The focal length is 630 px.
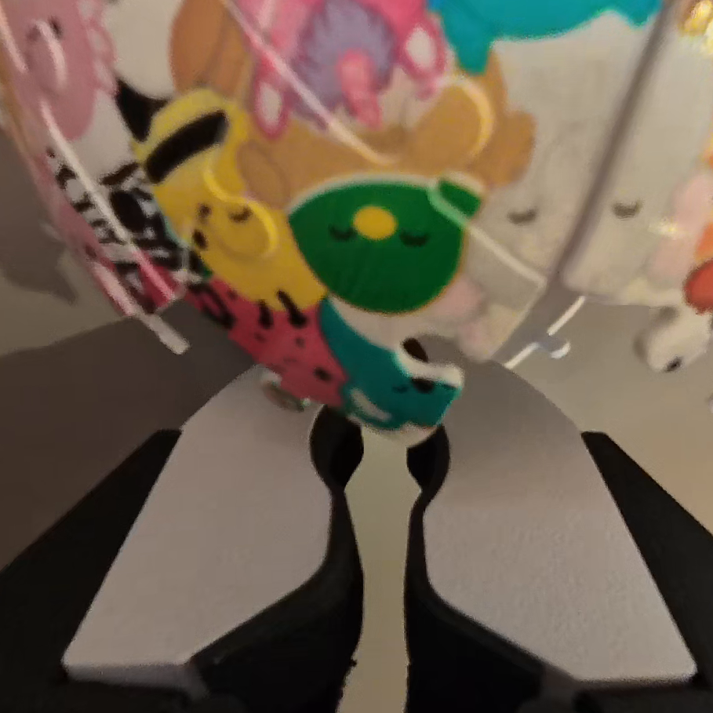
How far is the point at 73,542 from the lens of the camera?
77 mm

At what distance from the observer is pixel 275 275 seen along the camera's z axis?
0.173 feet

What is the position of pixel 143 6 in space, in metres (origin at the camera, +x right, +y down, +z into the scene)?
(-0.015, -0.024, 0.046)

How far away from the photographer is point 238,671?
0.06 m

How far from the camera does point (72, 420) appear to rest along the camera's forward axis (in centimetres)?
14.8

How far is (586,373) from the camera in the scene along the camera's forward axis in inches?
7.76

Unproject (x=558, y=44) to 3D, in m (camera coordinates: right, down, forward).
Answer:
(0.013, -0.019, 0.039)

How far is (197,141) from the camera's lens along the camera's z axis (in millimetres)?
49

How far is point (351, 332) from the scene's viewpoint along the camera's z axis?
5.5cm

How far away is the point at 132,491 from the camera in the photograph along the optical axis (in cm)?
8.4

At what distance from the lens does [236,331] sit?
61 mm
